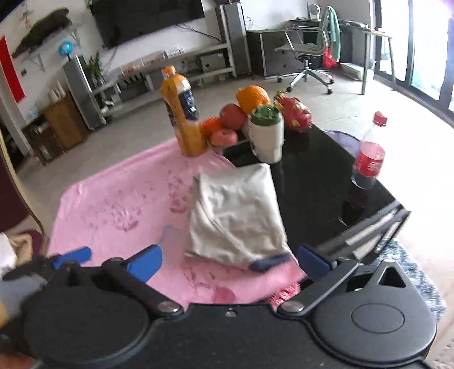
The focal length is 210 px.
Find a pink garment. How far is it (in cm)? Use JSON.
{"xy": [131, 206], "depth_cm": 54.9}
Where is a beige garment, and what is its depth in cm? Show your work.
Pixel: (235, 222)
Edge pixels: (189, 227), (279, 211)
Apparent span = sqrt((279 - 189)^2 + (227 - 211)^2) = 91 px
True span ≈ 19.7 cm
Depth = focal length * true span / apparent span = 210 * 19.7 / 91 = 45.5 cm
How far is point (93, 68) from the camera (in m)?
1.65
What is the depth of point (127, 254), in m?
0.44
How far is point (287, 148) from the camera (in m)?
0.60
